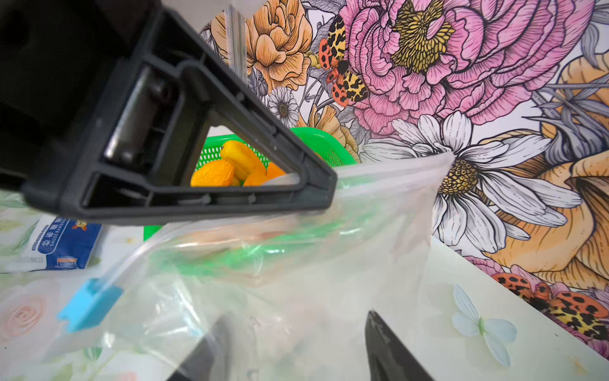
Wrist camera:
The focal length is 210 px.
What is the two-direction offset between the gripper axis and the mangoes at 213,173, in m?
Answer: Move 0.150m left and 0.039m down.
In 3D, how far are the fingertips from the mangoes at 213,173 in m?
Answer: 0.323m, roughly.
